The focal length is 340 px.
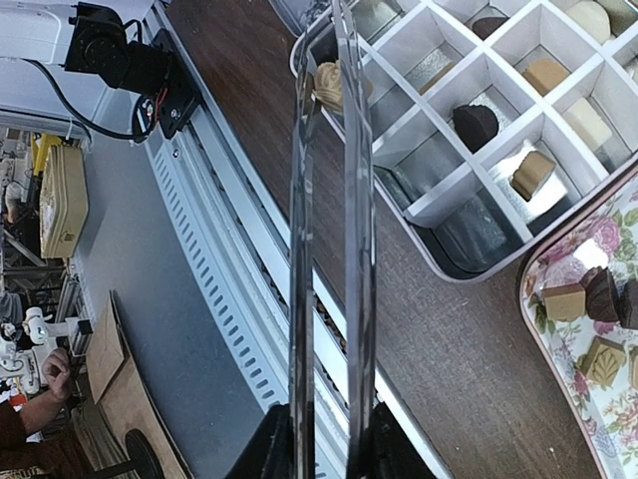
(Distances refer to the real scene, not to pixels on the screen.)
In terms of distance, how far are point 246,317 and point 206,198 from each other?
0.12 m

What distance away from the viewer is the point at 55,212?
1.592 feet

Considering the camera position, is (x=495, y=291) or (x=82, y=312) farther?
(x=82, y=312)

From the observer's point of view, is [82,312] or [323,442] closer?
[323,442]

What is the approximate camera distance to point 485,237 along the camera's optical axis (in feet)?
0.60

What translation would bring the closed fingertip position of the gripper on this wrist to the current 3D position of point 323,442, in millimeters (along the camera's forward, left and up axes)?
(153, 2, -115)

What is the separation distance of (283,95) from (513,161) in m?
0.20

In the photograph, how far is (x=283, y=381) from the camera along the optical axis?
0.874ft

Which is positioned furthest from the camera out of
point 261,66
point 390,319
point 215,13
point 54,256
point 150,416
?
point 54,256

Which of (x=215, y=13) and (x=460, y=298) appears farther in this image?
(x=215, y=13)

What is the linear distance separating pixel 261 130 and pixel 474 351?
244mm

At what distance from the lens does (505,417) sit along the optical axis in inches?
6.86

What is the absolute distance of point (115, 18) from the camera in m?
0.27

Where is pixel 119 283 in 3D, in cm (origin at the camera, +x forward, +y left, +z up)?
(44.4, 30.8, -7.1)

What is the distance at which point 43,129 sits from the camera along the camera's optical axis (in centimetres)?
47.1

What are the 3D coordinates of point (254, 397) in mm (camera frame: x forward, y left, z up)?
(285, 64, -148)

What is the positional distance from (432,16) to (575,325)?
19.6 centimetres

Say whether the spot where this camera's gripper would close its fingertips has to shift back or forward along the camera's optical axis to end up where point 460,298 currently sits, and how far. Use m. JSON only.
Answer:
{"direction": "forward", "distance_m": 0.104}

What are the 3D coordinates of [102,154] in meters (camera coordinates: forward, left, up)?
(0.502, 0.394, 0.147)

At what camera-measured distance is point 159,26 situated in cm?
42.0

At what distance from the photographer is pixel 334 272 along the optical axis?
9.68 inches

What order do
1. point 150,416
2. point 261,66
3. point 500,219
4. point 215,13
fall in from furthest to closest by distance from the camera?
point 150,416, point 215,13, point 261,66, point 500,219

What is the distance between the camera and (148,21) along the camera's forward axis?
44.9 centimetres

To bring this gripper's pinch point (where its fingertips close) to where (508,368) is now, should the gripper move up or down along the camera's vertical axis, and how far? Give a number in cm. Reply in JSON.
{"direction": "down", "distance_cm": 2.7}

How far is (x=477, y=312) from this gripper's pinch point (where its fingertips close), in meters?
0.14

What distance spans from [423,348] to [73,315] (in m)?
0.76

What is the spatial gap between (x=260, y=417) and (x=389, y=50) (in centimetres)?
31.2
